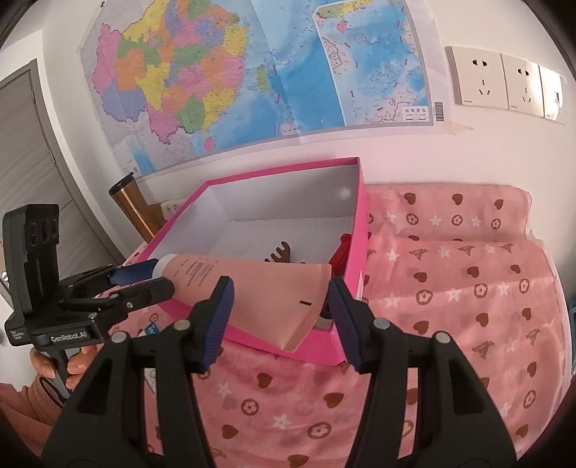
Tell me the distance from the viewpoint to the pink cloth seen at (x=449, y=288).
About 19.6 cm.
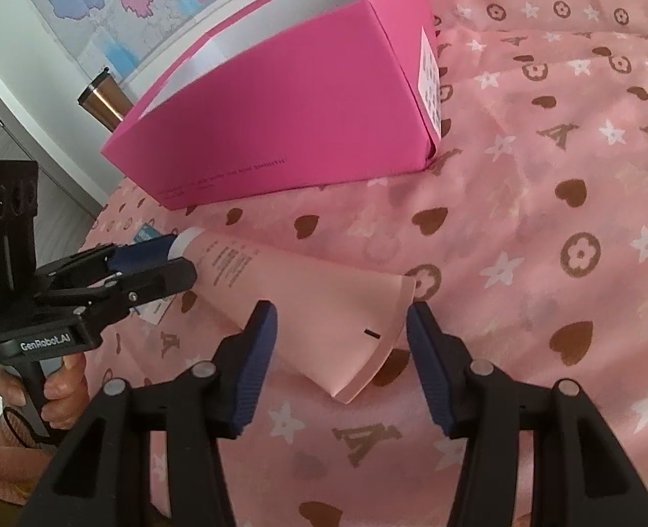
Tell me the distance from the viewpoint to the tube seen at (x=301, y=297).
About 13.9 cm.
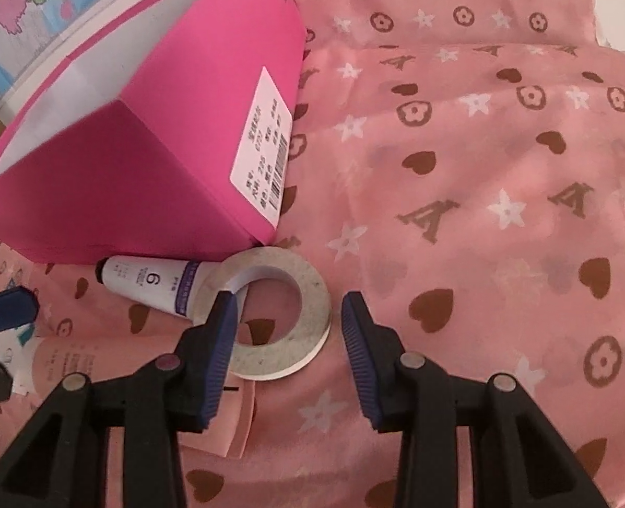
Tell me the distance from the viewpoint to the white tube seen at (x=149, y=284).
About 15.3 cm.
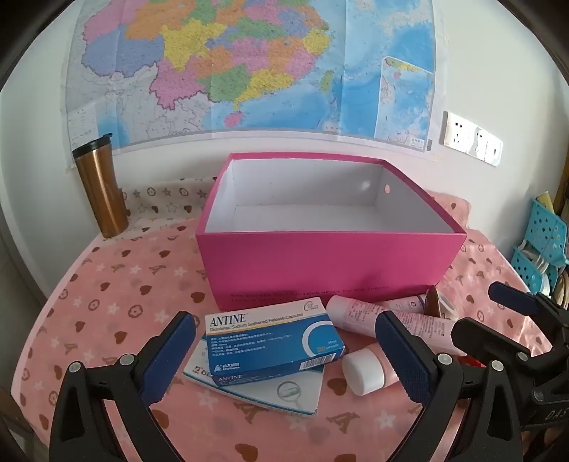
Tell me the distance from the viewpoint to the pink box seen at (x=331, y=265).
About 20.0 cm.
